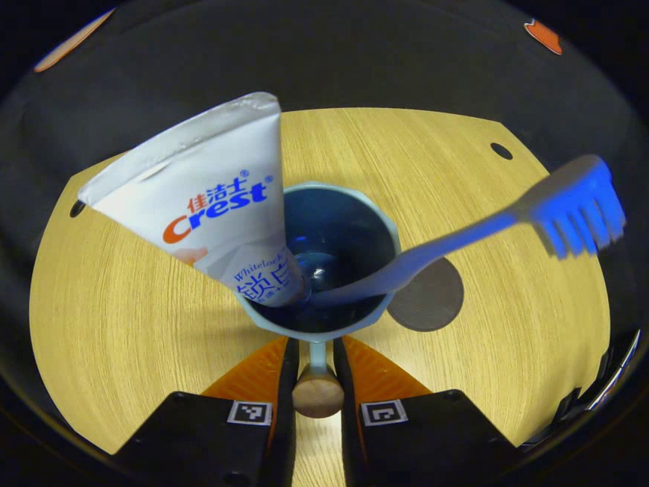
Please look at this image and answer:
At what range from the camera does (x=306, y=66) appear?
0.21 meters

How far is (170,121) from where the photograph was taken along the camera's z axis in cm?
23.8

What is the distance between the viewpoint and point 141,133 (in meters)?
0.24

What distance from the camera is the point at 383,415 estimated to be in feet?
0.20

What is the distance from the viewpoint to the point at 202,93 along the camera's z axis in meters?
0.21

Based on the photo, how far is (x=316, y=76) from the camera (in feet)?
0.77

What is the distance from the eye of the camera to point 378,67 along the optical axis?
224 mm

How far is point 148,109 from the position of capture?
20.0cm
